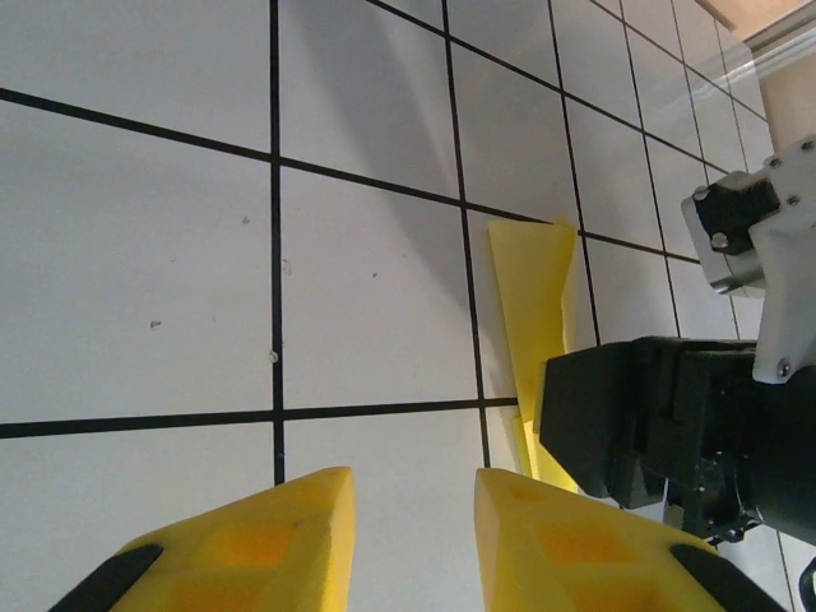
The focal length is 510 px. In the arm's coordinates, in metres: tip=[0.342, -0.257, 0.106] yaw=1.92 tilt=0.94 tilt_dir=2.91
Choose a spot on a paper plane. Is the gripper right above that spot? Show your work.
Paper plane: at (533, 293)
Where the gripper would land: (238, 475)
Offset right in the picture: about 0.151 m
Offset up in the picture: about 0.091 m
Picture right, in the arm's axes = (cos(yaw), sin(yaw)) = (cos(1.92), sin(1.92)) = (-0.342, 0.940)
Picture up, in the arm's axes = (-sin(yaw), cos(yaw)) = (-0.940, -0.342)
Move = offset right * picture right + offset up * picture up = 0.151 * (-0.342, 0.940) + 0.091 * (-0.940, -0.342) = (-0.137, 0.111) m
Goal = tip + move = (0.342, -0.257) + (-0.137, 0.111) = (0.205, -0.146) m
Distance to move = sqrt((-0.137)^2 + 0.111^2) = 0.176 m
Lined up (within 0.02 m)? 0.176 >= 0.02, so no
